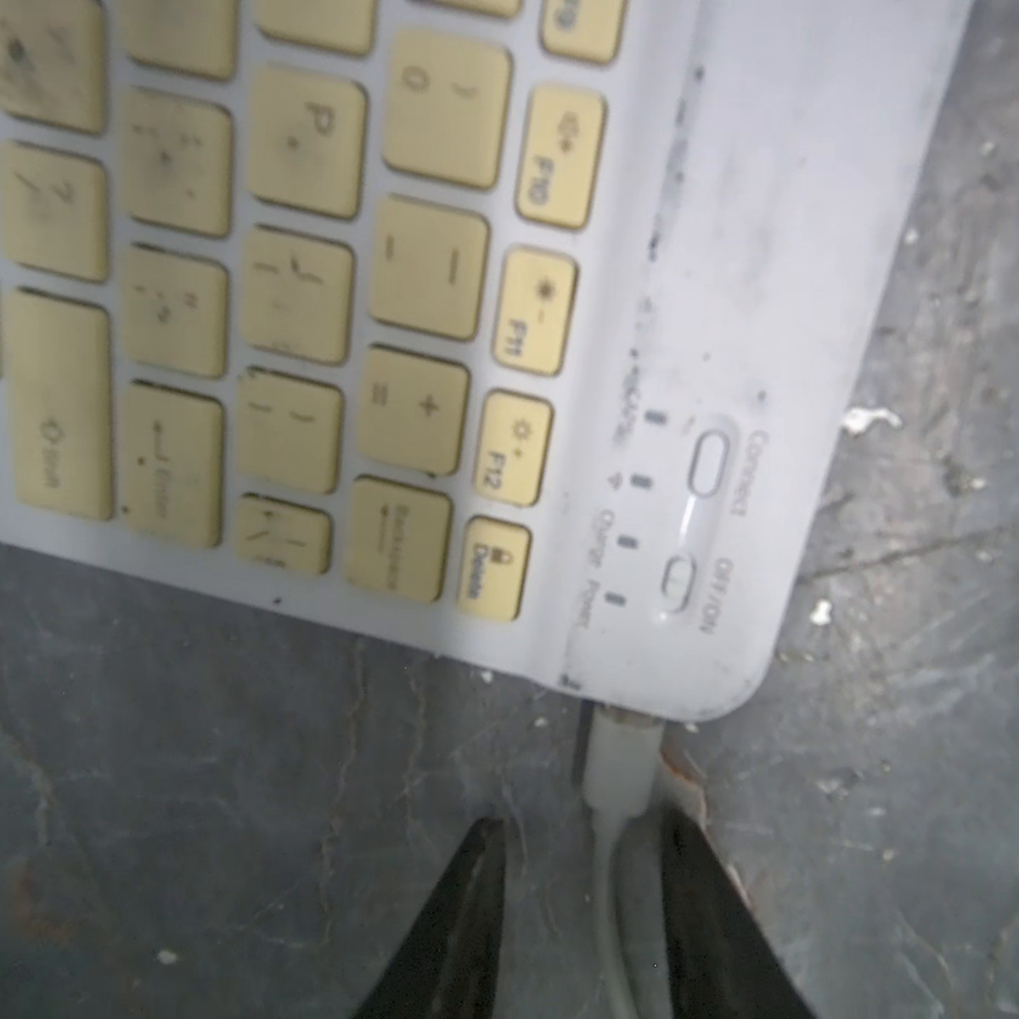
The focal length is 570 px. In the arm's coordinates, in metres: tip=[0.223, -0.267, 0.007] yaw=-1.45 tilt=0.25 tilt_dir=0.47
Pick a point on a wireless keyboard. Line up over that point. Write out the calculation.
Wireless keyboard: pixel (363, 316)
Where the gripper would land: (587, 833)
Offset right in the image: about -0.028 m
Offset up in the image: about 0.078 m
Image right, in the arm's axes = (cos(yaw), sin(yaw)) = (cos(-1.45), sin(-1.45)) = (0.121, -0.993)
Image up, in the arm's axes = (-sin(yaw), cos(yaw)) = (0.993, 0.121)
Move = offset right * image right + offset up * image up = -0.028 * (0.121, -0.993) + 0.078 * (0.993, 0.121) = (0.074, 0.037) m
Goal = tip + move = (0.223, -0.267) + (0.074, 0.037) = (0.297, -0.230) m
Length of the move = sqrt(0.074^2 + 0.037^2) = 0.083 m
Lined up before the move (within 0.02 m)? 0.083 >= 0.02, so no
